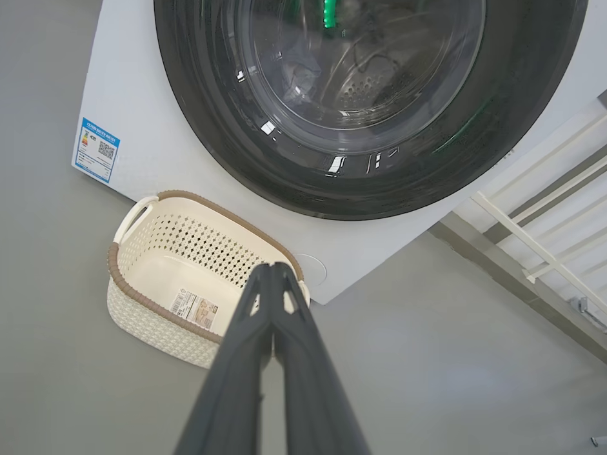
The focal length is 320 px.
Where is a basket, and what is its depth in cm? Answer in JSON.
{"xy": [186, 253], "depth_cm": 57.5}
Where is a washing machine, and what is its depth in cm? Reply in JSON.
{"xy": [329, 107], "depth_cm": 43.8}
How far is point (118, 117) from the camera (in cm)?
47.7
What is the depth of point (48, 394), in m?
0.36
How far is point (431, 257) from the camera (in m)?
1.22
